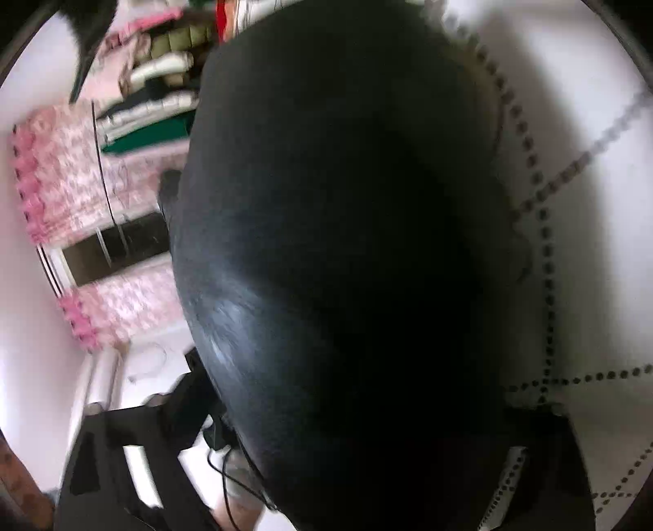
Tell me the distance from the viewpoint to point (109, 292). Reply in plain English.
From the viewpoint of this photo, point (109, 292) is 156.2 cm away.
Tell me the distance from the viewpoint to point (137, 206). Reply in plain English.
From the viewpoint of this photo, point (137, 206) is 147.4 cm away.
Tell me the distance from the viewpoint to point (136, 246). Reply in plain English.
From the viewpoint of this photo, point (136, 246) is 237.9 cm away.
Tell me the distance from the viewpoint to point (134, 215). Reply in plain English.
From the viewpoint of this photo, point (134, 215) is 149.8 cm away.
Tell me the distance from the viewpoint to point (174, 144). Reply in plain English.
From the viewpoint of this photo, point (174, 144) is 132.9 cm away.
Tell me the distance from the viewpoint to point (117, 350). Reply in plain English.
From the viewpoint of this photo, point (117, 350) is 191.1 cm away.
